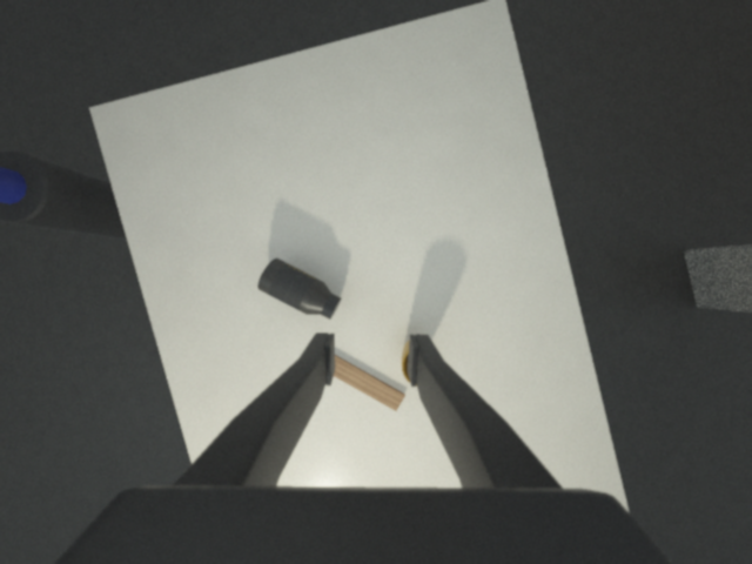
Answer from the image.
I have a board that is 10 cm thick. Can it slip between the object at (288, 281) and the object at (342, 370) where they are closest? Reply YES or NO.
NO
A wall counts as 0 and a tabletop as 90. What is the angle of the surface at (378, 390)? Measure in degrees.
89
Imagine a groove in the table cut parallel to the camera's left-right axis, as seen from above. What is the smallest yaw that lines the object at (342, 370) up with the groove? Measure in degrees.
30
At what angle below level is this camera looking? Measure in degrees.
88
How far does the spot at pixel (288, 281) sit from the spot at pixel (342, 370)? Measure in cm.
13
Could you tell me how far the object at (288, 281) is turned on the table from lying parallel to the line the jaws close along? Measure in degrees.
27
